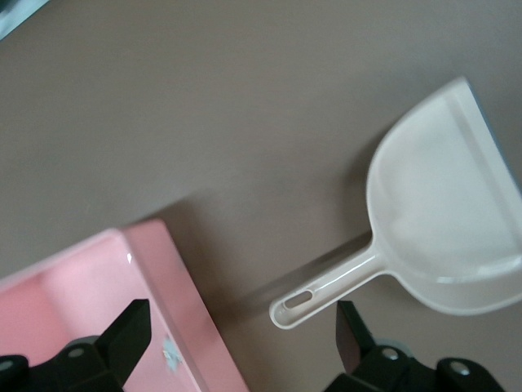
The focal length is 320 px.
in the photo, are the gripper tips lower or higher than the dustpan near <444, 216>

The gripper tips are lower in the photo.

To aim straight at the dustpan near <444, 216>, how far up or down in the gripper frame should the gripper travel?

Estimate: 26 mm up.

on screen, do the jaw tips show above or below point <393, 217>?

In the camera image, the jaw tips are below point <393, 217>.

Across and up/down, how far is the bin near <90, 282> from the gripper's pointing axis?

It's 233 mm left and 78 mm down.

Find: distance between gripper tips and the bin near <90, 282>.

I'd put it at 365 mm.

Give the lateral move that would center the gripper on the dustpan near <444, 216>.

Best guess: 218 mm right.

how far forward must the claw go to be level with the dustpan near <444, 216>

200 mm from the fingertips.

